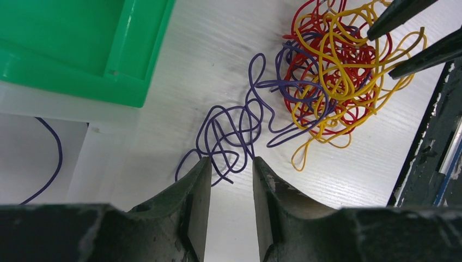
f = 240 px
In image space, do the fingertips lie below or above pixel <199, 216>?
Above.
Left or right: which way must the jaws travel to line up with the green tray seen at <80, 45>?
Left.
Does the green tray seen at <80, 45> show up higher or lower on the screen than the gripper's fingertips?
Higher.
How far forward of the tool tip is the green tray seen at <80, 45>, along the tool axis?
Around 5.4 centimeters.
